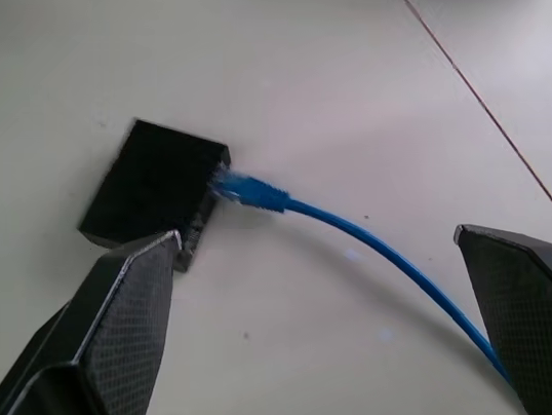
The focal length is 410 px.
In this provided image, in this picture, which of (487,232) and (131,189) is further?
(131,189)

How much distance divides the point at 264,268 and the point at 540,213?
138 millimetres

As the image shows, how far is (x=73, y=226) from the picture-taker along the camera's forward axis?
0.18m

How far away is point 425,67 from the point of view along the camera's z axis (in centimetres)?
22.7

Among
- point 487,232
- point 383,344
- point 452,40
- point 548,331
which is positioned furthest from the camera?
point 452,40

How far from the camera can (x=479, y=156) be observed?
0.672 feet

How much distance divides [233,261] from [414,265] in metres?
0.08

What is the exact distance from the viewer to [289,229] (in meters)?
0.18

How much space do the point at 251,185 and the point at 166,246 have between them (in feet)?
0.29

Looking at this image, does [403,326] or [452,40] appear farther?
[452,40]

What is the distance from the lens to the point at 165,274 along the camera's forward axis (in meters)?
0.09

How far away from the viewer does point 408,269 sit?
0.558ft

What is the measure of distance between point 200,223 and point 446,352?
0.382ft

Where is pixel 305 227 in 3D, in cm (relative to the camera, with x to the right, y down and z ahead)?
(1.3, 0.9, 18.4)

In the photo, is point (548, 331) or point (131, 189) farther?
point (131, 189)

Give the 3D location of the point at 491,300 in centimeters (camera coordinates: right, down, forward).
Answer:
(4.6, 2.0, 8.5)

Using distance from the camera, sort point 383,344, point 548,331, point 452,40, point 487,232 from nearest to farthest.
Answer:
point 548,331 < point 487,232 < point 383,344 < point 452,40

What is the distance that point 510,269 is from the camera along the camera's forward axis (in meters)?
0.08

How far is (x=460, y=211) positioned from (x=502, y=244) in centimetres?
11.7

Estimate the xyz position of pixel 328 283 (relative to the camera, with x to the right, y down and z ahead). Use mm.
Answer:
(23, 33, 174)

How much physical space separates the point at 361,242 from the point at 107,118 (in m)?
0.14

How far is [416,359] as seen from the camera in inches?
6.42

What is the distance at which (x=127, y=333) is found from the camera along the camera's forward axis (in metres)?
0.07
